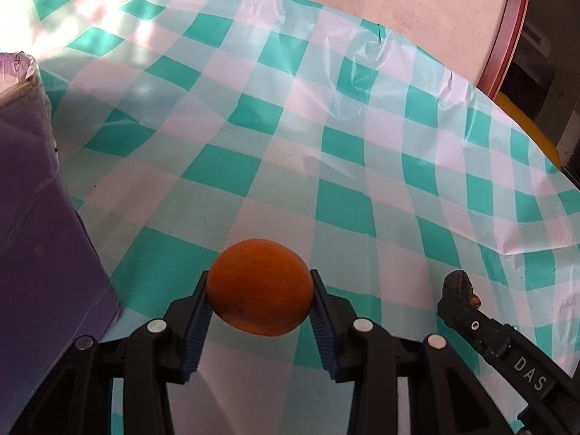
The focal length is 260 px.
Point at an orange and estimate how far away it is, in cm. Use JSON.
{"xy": [258, 283], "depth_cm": 9.0}
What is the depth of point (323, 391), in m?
0.109
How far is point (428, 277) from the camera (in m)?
0.180
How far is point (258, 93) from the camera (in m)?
0.298
